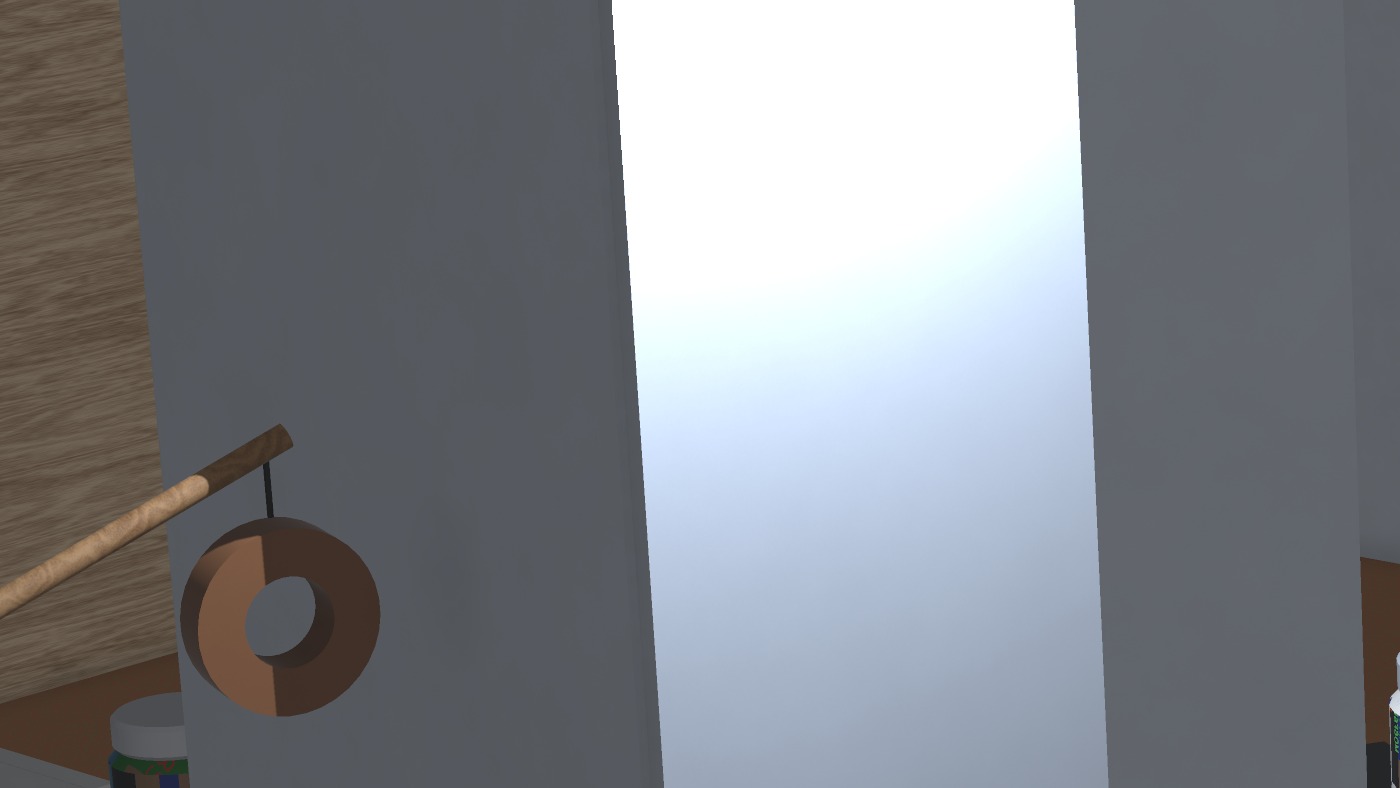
Measured from the camera, the spot at (195, 578) is 1.54m away.
The camera sees the spot at (195, 745) at a depth of 1.78m.
The spot at (324, 267) sits 1.62m from the camera.
The camera sees the spot at (910, 48) at a depth of 1.50m.
Relative to the camera, the spot at (1079, 620) sits at a depth of 1.57m.
